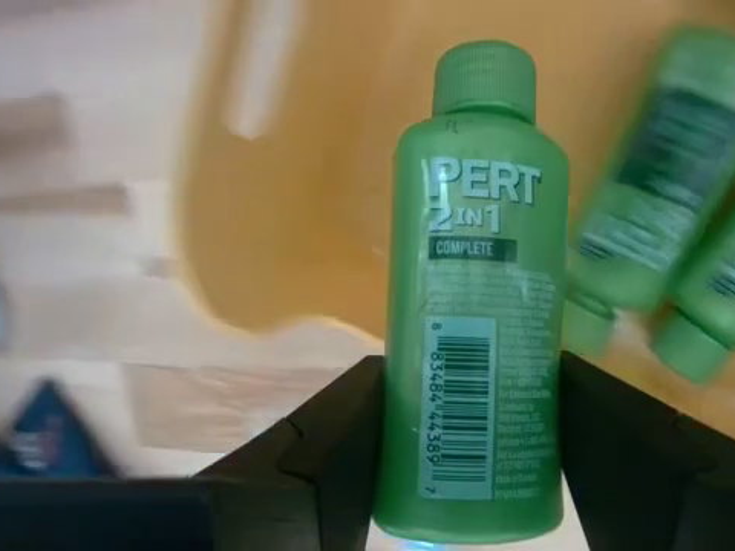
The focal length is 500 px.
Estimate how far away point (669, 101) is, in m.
0.133
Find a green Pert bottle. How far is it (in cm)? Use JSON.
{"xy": [470, 461], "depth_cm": 8.5}
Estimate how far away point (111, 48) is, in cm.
21.1
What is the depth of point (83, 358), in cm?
25.5
